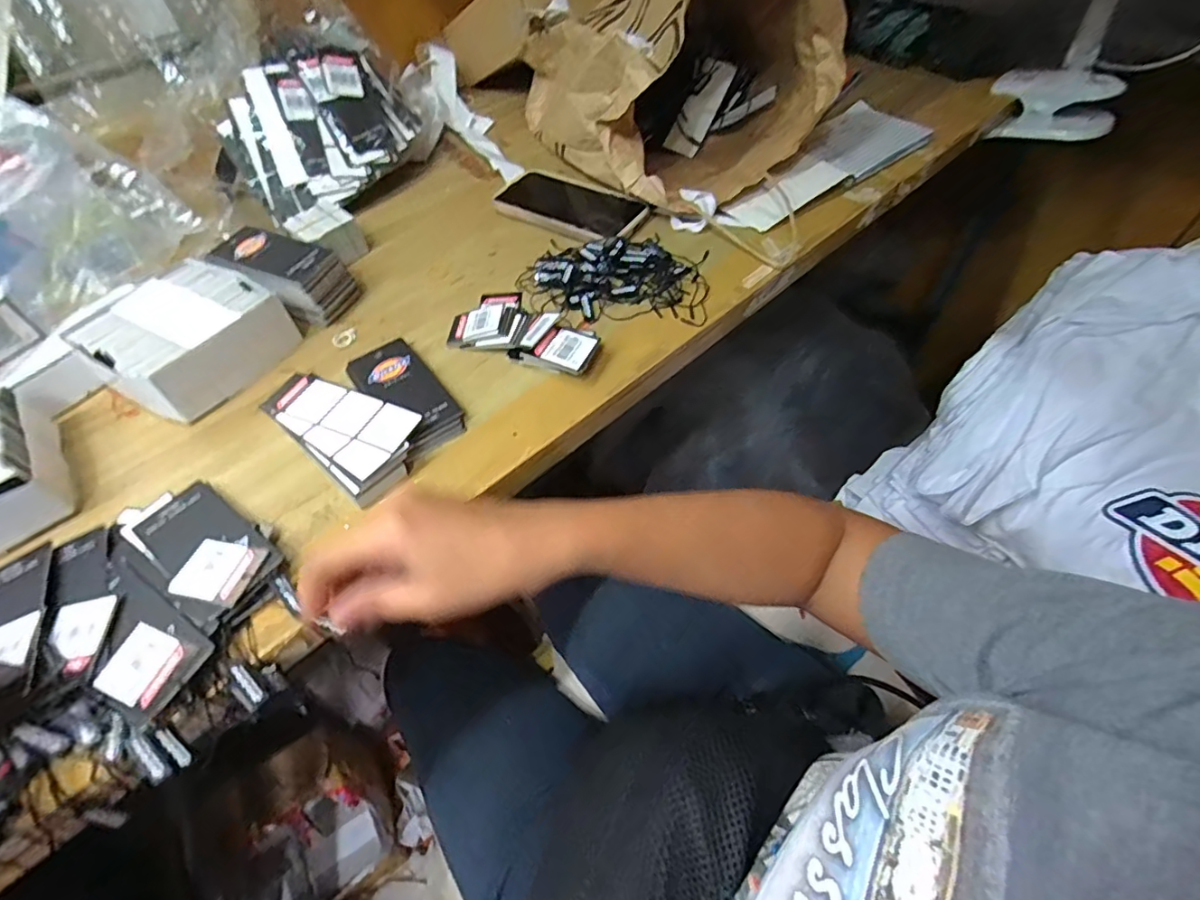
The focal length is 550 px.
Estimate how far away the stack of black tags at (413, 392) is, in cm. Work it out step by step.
Endpoints: (371, 350), (447, 441)
Actual size ≈ 9.1 cm
Size in pixels = sqrt((447 - 371)^2 + (441 - 350)^2) = 119 px
Depth = focal length * actual size / size in pixels = 550 * 9.1 / 119 = 42.1 cm
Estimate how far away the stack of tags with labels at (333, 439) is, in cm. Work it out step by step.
Endpoints: (295, 375), (402, 479)
Actual size ≈ 10.8 cm
Size in pixels = sqrt((402 - 295)^2 + (479 - 375)^2) = 149 px
Depth = focal length * actual size / size in pixels = 550 * 10.8 / 149 = 39.9 cm
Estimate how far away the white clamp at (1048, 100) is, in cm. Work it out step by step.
Endpoints: (991, 86), (1122, 94)
Actual size ≈ 15.8 cm
Size in pixels = sqrt((1122 - 991)^2 + (94 - 86)^2) = 131 px
Depth = focal length * actual size / size in pixels = 550 * 15.8 / 131 = 66.3 cm
